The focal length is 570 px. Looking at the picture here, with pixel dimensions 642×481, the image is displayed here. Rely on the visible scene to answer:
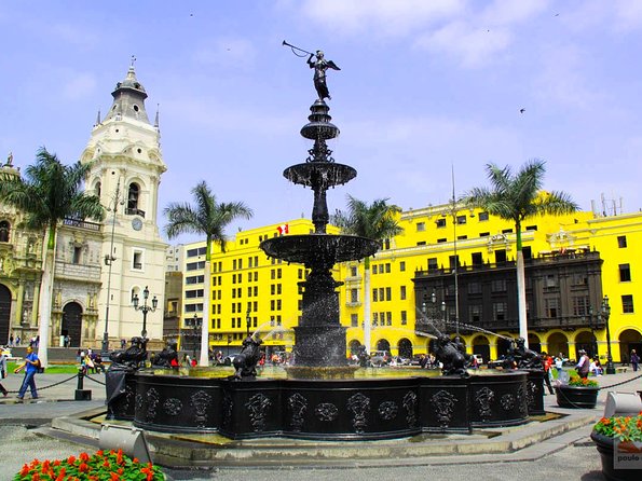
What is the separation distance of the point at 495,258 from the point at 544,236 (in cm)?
561

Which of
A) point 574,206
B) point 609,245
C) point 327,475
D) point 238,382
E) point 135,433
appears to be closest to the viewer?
point 135,433

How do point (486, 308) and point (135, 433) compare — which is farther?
point (486, 308)

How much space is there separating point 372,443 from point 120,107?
64043 mm

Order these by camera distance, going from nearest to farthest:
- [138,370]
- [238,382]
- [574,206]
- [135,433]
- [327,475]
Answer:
1. [135,433]
2. [327,475]
3. [238,382]
4. [138,370]
5. [574,206]

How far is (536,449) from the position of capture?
899 centimetres

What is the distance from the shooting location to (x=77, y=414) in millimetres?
12089

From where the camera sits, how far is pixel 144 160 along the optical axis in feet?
208

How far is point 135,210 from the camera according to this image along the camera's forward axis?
6295 centimetres

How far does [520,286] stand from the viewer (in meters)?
28.5

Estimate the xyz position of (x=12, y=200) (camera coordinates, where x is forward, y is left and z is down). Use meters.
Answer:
(32.30, 17.32, -2.27)

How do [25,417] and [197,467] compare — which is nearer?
[197,467]

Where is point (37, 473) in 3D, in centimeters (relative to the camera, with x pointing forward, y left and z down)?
(429, 212, 174)

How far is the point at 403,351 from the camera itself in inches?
2500

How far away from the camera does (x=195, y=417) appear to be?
31.1 feet

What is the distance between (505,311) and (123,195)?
41829mm

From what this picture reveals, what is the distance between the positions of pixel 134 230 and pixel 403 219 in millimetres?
31186

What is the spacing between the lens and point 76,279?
5754cm

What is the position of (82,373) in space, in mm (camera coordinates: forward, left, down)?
(18066, 7490, 4187)

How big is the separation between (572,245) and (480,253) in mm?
9005

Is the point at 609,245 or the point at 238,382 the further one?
the point at 609,245

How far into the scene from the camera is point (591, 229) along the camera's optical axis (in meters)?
55.3

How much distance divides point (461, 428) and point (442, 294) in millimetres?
52765
